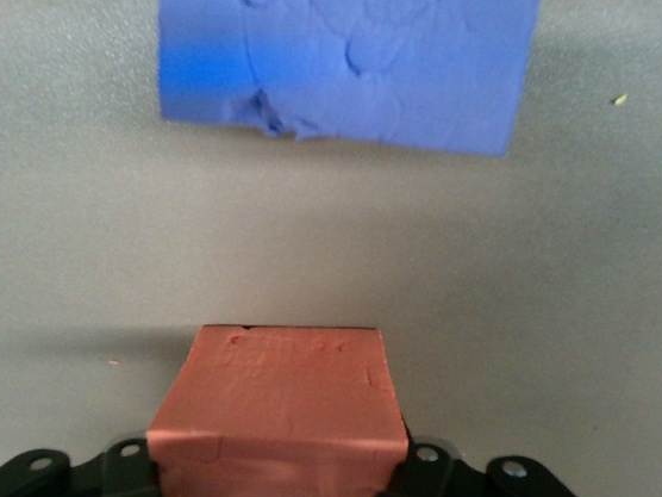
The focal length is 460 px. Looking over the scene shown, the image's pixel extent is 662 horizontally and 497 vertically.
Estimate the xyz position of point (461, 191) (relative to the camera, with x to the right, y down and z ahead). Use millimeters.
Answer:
(41, -18, 146)

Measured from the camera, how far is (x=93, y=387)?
163 mm

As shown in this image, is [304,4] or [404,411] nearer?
[304,4]

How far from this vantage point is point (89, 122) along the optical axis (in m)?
0.132

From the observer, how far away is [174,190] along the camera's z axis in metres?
0.140

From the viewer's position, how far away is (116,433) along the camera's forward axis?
17.1cm

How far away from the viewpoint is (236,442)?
106 millimetres

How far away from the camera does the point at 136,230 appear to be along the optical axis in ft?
0.473

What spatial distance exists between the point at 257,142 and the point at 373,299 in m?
0.064

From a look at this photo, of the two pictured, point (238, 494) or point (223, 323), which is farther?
point (223, 323)

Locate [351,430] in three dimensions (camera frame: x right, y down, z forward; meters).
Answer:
(0.005, 0.044, 0.111)

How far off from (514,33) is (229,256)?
0.339ft

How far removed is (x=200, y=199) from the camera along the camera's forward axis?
0.142 m

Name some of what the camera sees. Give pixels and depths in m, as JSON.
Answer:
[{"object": "small matte orange foam cube", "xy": [273, 418], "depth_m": 0.113}]

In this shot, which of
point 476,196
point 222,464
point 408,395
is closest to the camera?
point 222,464

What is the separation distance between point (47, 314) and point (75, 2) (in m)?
0.097

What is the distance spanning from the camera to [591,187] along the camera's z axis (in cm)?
14.8

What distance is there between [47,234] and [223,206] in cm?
5.7
